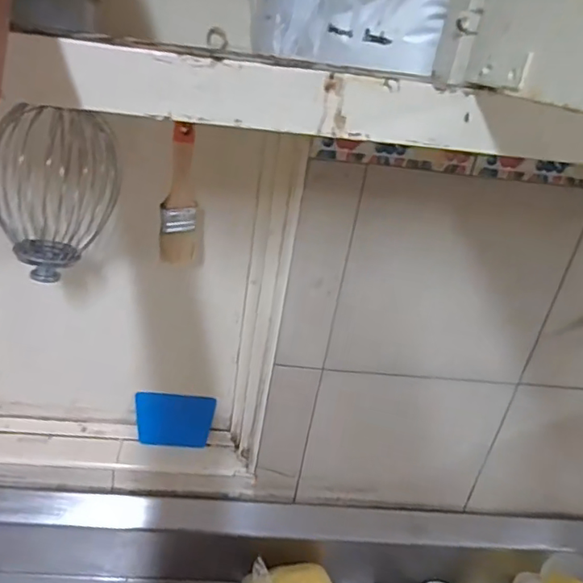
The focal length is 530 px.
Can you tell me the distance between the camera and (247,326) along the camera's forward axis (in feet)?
2.59

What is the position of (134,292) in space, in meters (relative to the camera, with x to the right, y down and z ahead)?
(-0.230, 0.001, 0.754)

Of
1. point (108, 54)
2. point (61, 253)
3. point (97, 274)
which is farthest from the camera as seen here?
point (97, 274)

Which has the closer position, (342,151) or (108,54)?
(108,54)

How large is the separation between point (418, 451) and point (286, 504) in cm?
23.4

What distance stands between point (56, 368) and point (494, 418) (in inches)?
27.25

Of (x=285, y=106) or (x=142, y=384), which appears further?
(x=142, y=384)

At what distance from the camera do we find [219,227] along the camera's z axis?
0.73 m

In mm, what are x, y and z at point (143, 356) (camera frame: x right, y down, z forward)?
(-232, 103, 811)

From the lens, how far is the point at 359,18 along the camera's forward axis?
0.45 meters

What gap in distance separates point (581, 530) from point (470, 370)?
0.41 metres

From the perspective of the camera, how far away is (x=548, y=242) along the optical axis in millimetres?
707

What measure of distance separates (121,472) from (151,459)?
5.0 cm

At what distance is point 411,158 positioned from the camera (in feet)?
2.08

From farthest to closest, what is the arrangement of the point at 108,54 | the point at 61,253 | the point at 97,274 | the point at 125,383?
the point at 125,383 → the point at 97,274 → the point at 61,253 → the point at 108,54

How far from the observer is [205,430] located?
0.87 metres

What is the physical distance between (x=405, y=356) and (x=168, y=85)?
21.33 inches

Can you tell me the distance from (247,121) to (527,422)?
696 mm

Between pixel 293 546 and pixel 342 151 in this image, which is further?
pixel 293 546

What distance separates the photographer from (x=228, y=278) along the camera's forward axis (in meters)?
0.77

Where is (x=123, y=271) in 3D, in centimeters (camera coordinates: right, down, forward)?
(-24.2, -2.9, 74.3)

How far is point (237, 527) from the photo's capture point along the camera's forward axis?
0.86 m

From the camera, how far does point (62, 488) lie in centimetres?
80.9
